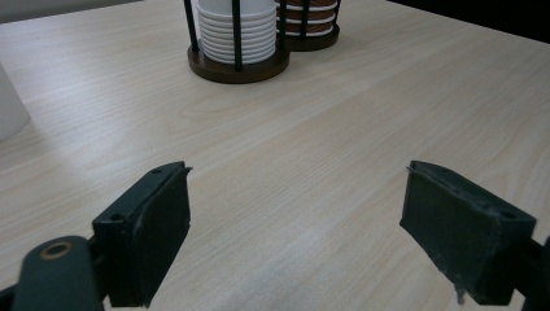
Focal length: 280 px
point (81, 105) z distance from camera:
9 inches
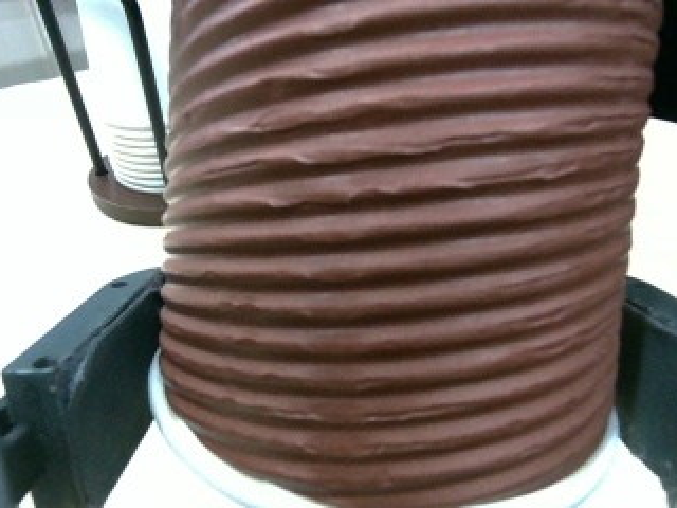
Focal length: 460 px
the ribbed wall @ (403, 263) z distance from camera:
2 inches
